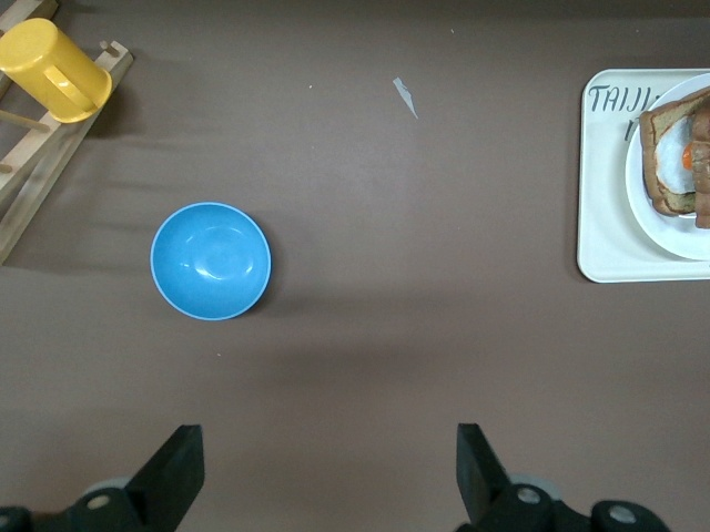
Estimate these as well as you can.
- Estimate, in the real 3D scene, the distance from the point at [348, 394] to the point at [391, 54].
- approx 17 inches
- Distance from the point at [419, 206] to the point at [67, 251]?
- 17 inches or so.
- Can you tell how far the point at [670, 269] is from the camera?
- The depth is 22 inches.
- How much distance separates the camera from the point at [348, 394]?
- Roughly 22 inches from the viewpoint.
